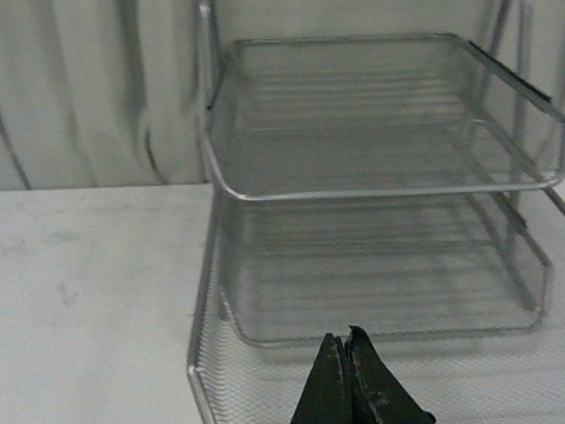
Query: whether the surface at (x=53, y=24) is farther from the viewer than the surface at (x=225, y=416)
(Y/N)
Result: Y
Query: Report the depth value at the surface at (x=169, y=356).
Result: approx. 0.466 m
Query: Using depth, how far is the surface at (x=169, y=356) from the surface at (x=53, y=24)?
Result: approx. 0.395 m
